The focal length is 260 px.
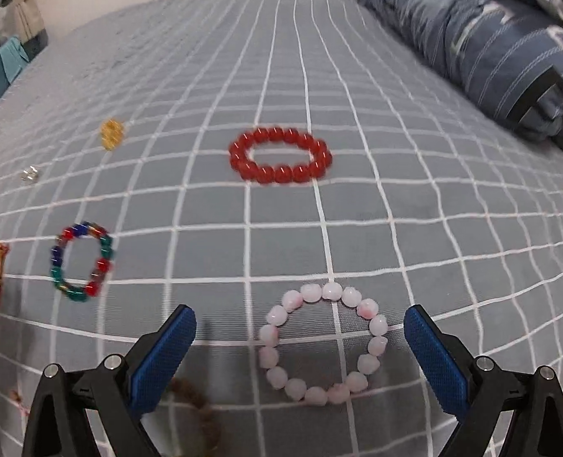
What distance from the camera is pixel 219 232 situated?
0.535 ft

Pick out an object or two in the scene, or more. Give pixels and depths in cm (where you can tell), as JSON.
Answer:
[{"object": "pale pink beaded bracelet", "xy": [324, 345]}, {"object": "grey checked bedsheet", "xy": [442, 224], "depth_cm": 16.6}]

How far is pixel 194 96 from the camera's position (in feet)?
0.869

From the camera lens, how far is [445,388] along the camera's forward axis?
0.060 meters

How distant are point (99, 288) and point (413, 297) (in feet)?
0.671

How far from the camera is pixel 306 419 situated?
0.351 feet

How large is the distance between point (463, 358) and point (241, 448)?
0.115 m

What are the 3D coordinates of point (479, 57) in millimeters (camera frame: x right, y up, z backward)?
(300, 276, -244)

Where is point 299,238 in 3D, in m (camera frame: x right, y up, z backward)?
(0.011, -0.006, -0.162)

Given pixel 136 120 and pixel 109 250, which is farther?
pixel 136 120

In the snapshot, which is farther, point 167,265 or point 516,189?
point 516,189

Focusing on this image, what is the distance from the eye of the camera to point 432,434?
3.70 inches

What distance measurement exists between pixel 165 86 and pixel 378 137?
28.3 centimetres

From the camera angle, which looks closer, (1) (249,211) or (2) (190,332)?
(2) (190,332)

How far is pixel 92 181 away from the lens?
0.187 meters

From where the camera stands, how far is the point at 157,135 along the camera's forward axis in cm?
22.0

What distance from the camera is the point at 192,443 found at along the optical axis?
0.096m

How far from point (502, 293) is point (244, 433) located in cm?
19.7
